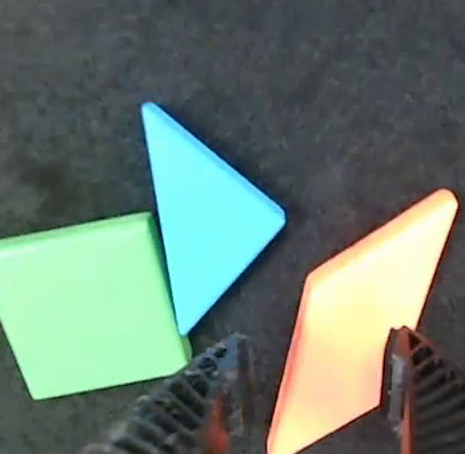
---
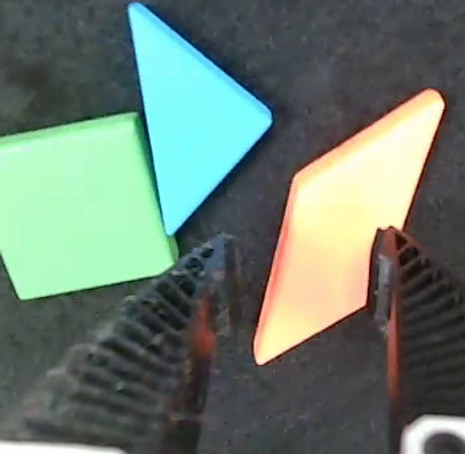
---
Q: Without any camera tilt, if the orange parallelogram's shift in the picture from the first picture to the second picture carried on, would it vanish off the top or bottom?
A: top
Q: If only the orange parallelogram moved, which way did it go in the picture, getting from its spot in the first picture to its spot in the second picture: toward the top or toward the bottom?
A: toward the top
